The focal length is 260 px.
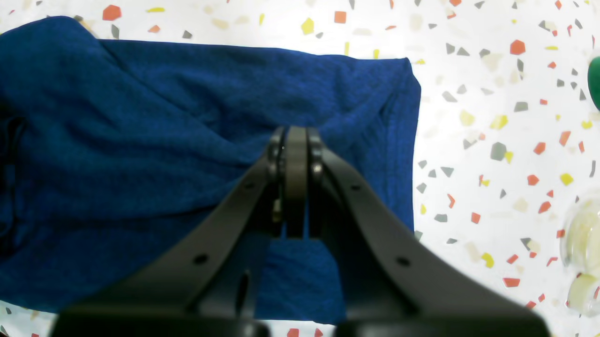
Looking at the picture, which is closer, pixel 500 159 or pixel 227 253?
pixel 227 253

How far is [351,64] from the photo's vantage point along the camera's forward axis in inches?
7.47

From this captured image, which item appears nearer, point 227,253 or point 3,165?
point 227,253

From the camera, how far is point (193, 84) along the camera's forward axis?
0.622ft

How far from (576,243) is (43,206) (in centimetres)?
40.8

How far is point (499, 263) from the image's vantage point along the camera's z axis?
20.3cm

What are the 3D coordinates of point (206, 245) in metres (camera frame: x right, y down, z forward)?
(-0.023, 0.019, 0.062)

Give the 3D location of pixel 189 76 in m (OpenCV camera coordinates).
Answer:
(-0.082, -0.068, 0.189)

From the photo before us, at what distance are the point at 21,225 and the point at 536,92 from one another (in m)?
0.40

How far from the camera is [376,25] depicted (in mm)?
196

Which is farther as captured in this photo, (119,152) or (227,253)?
(119,152)

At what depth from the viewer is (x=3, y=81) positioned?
0.598 ft

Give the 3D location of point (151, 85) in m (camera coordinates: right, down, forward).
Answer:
(-0.110, -0.062, 0.189)

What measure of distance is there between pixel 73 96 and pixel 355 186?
214 millimetres

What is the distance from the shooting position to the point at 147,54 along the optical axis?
0.19m

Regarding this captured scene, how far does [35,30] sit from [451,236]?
347 mm

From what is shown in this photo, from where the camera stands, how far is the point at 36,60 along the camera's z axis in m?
0.18

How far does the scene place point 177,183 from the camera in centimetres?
18.3

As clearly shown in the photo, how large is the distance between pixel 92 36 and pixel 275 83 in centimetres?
13.7

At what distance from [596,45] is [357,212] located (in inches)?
11.07

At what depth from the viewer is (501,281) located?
203 millimetres
